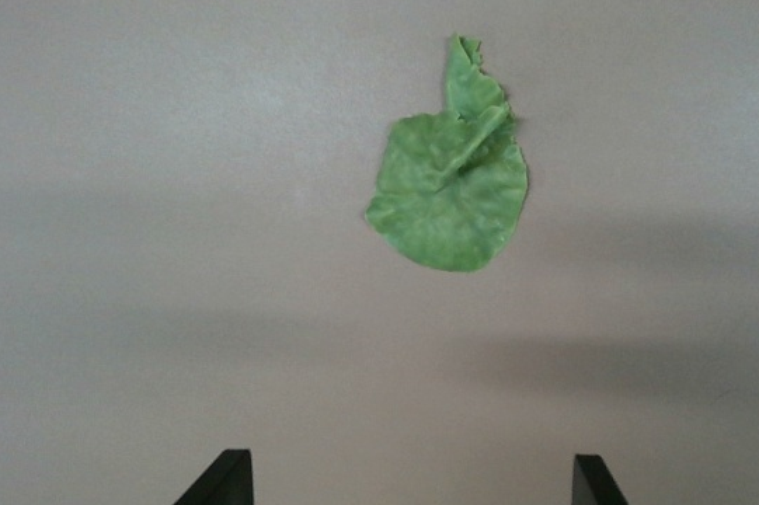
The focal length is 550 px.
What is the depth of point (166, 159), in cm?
36.2
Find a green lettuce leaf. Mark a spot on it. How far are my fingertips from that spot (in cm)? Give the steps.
Where the fingertips would meet: at (413, 480), depth ~ 16.4 cm
Green lettuce leaf: at (448, 202), depth ~ 35.1 cm
Forward = object depth - fingertip depth = 35.1 - 16.4 = 18.7 cm
Right of the fingertips ~ 1.1 cm
Down from the fingertips ~ -10.9 cm
Straight-line distance = sqrt(forward**2 + right**2 + down**2) = sqrt(18.7**2 + 1.1**2 + (-10.9)**2) = 21.7 cm
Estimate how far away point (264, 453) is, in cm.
39.9
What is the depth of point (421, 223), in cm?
35.6
